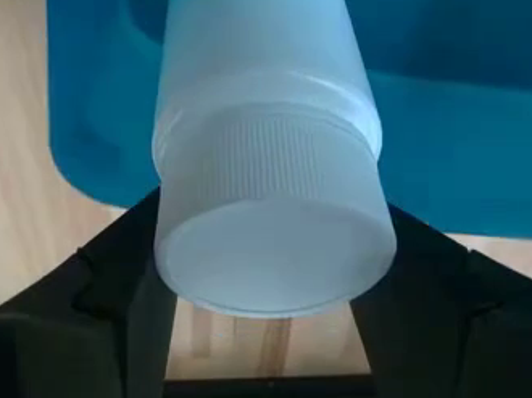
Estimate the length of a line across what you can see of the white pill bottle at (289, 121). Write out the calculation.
Real span ~ 3.8 cm
Edges: (155, 124), (379, 120)
Span in pixels = sqrt((379 - 155)**2 + (124 - 120)**2) = 224 px
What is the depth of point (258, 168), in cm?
7.3
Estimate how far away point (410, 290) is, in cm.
7.3
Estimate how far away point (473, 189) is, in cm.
15.8
